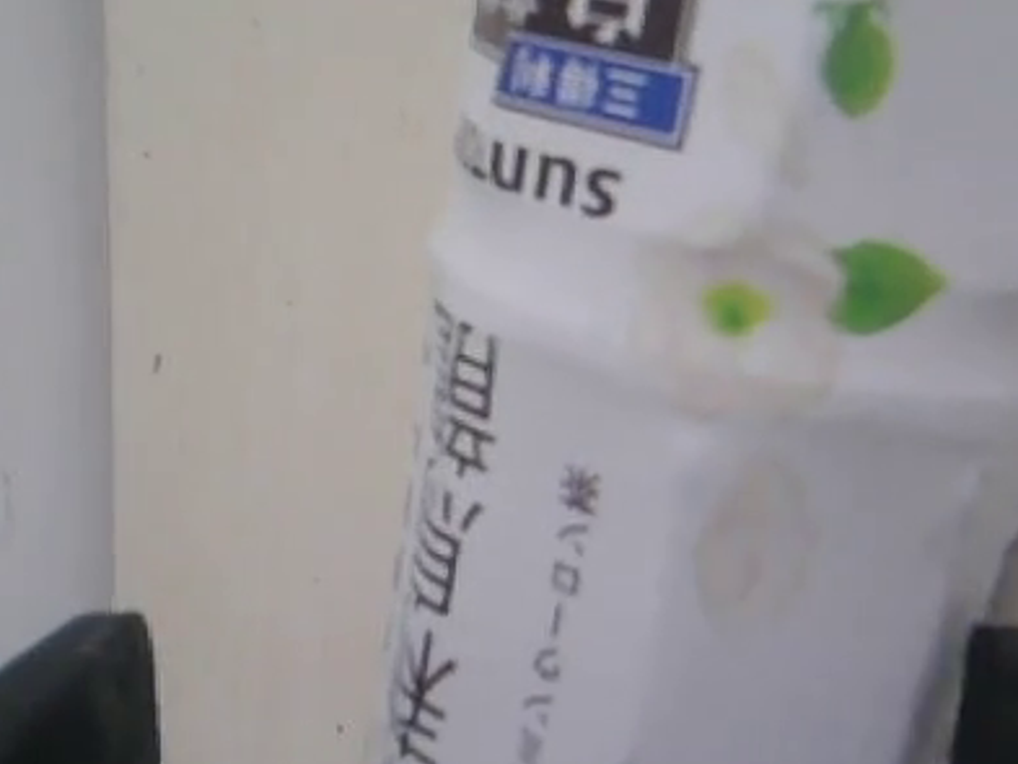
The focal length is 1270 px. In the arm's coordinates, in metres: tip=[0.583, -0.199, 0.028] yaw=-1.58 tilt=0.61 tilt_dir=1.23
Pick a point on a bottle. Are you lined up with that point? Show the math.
Bottle: at (744, 483)
Going straight down, the gripper lands at: (575, 711)
Gap right in the picture ≈ 0.020 m
Gap up in the picture ≈ 0.026 m
Picture right, in the arm's axes = (cos(yaw), sin(yaw)) = (cos(-1.58), sin(-1.58)) = (-0.009, -1.000)
Picture up, in the arm's axes = (-sin(yaw), cos(yaw)) = (1.000, -0.009)
Move = gap right · picture right + gap up · picture up = 0.020 · (-0.009, -1.000) + 0.026 · (1.000, -0.009) = (0.026, -0.020) m
Target = tip + move = (0.583, -0.199) + (0.026, -0.020) = (0.609, -0.219) m
Distance to move = √(0.026² + (-0.020)²) = 0.033 m
Lined up (within 0.02 m)? 0.033 ≥ 0.02, so no
